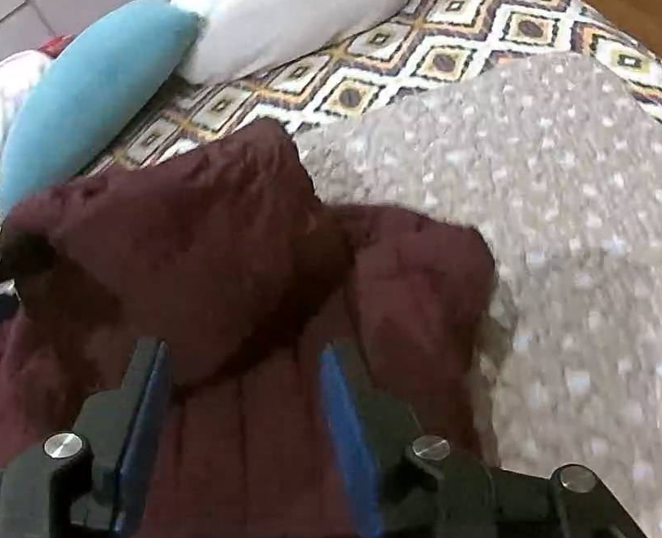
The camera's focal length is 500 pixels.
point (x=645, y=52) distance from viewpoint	0.428 m
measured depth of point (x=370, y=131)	0.482 m
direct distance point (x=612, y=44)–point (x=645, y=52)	0.039 m
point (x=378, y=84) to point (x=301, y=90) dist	0.111 m
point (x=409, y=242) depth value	0.304 m
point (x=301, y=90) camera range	0.612 m
